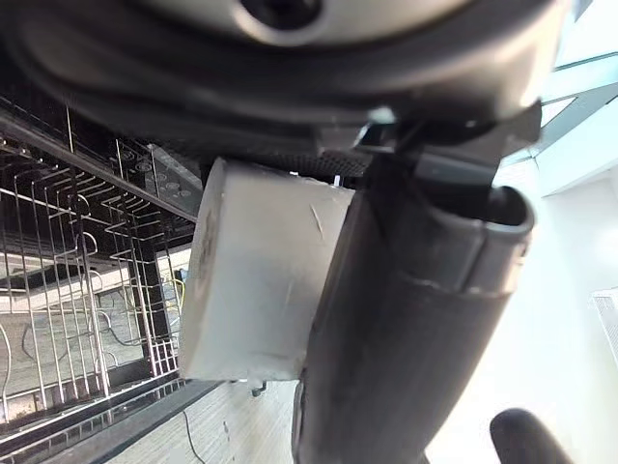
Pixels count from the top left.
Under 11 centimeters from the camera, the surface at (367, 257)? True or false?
True.
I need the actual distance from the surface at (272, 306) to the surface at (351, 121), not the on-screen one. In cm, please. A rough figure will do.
It's about 5 centimeters.
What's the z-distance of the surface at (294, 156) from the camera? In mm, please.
It's about 71 millimeters away.
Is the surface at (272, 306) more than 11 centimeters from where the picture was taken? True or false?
False.
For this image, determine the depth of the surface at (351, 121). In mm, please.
The camera is 53 millimeters from the surface at (351, 121).
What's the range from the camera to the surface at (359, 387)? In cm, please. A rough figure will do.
7 centimeters or so.
